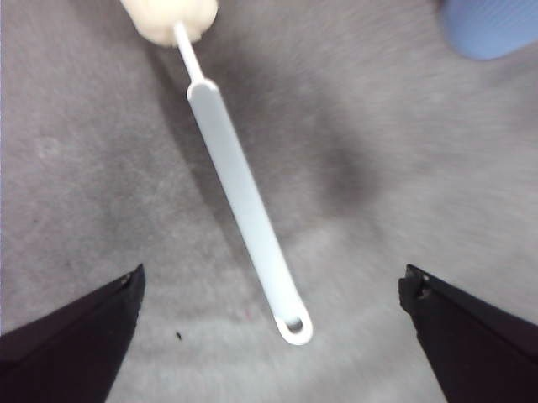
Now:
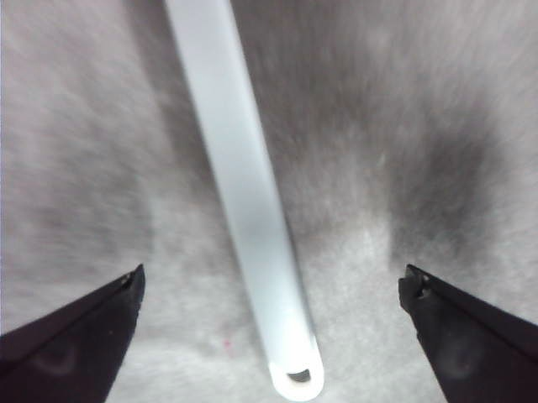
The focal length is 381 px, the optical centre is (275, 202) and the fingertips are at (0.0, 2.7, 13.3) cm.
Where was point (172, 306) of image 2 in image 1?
[210, 293]
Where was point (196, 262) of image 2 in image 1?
[222, 262]
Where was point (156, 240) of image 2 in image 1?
[196, 251]
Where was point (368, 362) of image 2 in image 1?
[338, 314]
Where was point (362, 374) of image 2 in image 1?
[336, 323]
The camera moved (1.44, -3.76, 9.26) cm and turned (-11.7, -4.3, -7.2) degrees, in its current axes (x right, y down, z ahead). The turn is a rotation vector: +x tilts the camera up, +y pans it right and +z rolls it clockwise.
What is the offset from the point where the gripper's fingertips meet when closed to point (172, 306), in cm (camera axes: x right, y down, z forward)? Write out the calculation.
In image 1: (210, 293)
Lens distortion: small
Without the rotation = (210, 293) rotated by (11.7, 4.3, 7.2) degrees = (235, 206)
Shift in y = 206 − 306 = -100 px
Pixels from centre = 206 − 202 = 4 px
Depth = (focal length × move down − pixels from centre × move ahead) ÷ shift = (381 × (-3.76) − 4 × 9.26) ÷ (-100) = (-1432.56 − 37.04) ÷ (-100) = -1469.6 ÷ (-100) = 14.7 cm
Right of the camera = (x − centre x) × depth ÷ focal length = (172 − 275) × 14.7 ÷ 381 = -4.0 cm
Down from the camera = (y − centre y) × depth ÷ focal length = (306 − 202) × 14.7 ÷ 381 = 4.0 cm
From the fingertips = (right, down, depth) − fingertips = (-4.0, 4.0, 14.7) − (0.0, 2.7, 13.3) = (-4.0, 1.3, 1.4) cm
Would the fingertips close on that exact spot? maybe
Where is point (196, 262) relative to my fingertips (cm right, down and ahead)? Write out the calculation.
In image 1: (222, 262)
Lens distortion: small
Without the rotation = (222, 262) rotated by (11.7, 4.3, 7.2) degrees = (249, 179)
Shift in y = 179 − 262 = -83 px
Pixels from centre = 179 − 202 = -23 px
Depth = (focal length × move down − pixels from centre × move ahead) ÷ shift = (381 × (-3.76) − (-23) × 9.26) ÷ (-83) = (-1432.56 − (-212.98)) ÷ (-83) = -1219.58 ÷ (-83) = 14.7 cm
Right of the camera = (x − centre x) × depth ÷ focal length = (196 − 275) × 14.7 ÷ 381 = -3.0 cm
Down from the camera = (y − centre y) × depth ÷ focal length = (262 − 202) × 14.7 ÷ 381 = 2.3 cm
From the fingertips = (right, down, depth) − fingertips = (-3.0, 2.3, 14.7) − (0.0, 2.7, 13.3) = (-3.0, -0.4, 1.4) cm
Would the fingertips close on that exact spot? maybe
